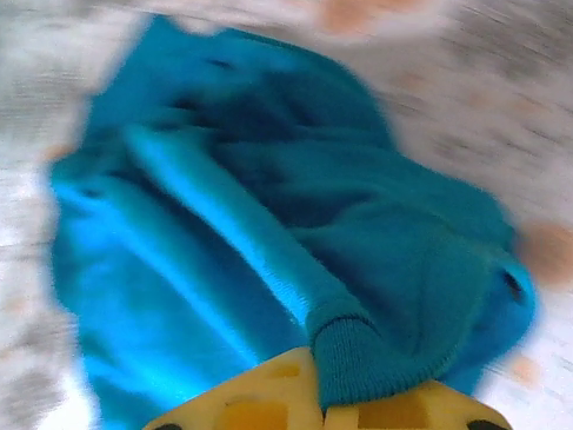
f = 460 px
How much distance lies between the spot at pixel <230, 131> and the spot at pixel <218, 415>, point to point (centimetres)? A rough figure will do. About 26 cm, straight-line.
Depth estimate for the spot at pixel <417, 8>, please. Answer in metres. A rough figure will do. It's about 0.31 m away.
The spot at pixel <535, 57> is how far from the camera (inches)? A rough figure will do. The spot at pixel <535, 57> sits about 11 in away.
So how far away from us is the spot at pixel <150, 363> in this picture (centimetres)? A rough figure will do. It's about 28 cm away.
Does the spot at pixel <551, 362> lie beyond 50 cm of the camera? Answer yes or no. No.
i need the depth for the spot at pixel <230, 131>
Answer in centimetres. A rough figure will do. Estimated at 32 cm.
